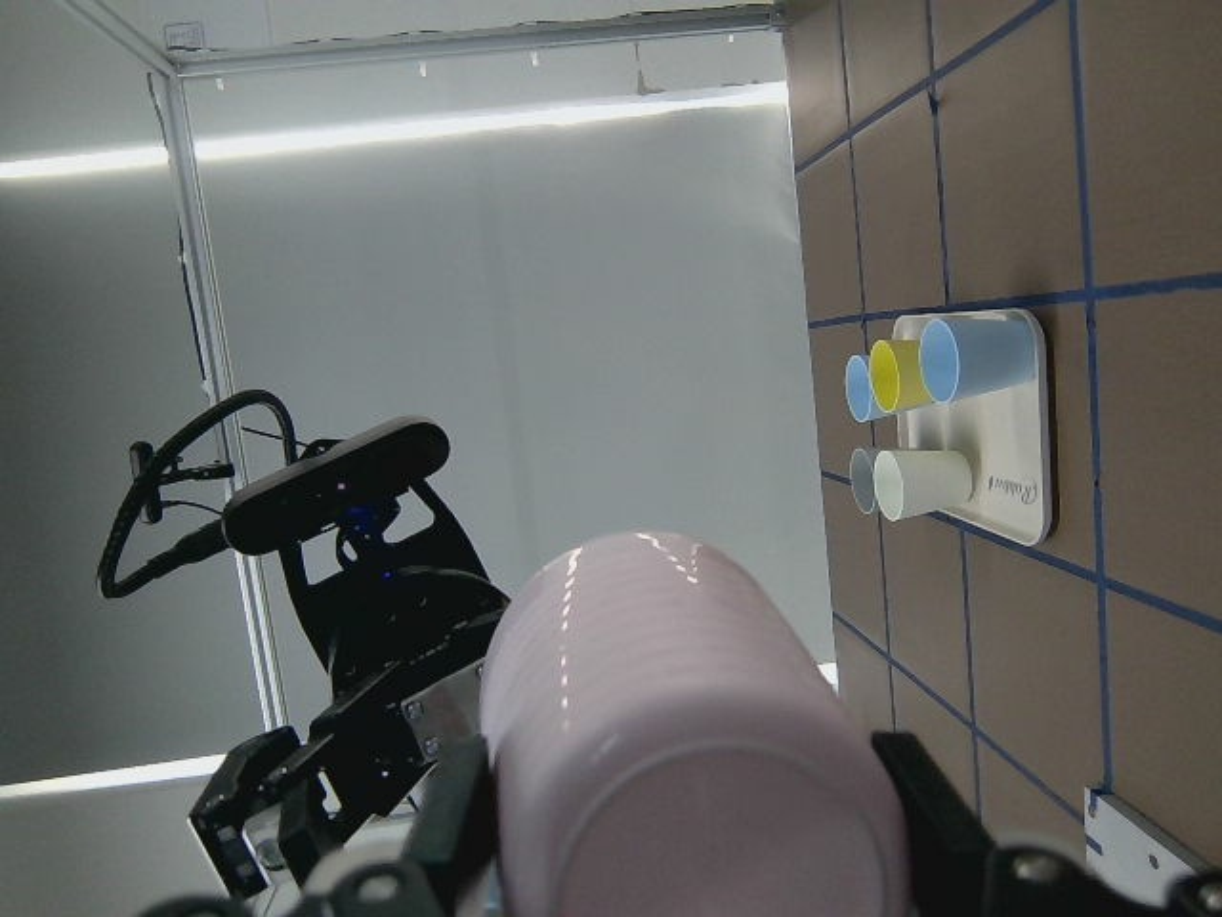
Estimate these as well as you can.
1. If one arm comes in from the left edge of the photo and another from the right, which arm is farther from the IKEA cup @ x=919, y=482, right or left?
Left.
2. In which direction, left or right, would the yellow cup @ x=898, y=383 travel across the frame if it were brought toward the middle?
Left.
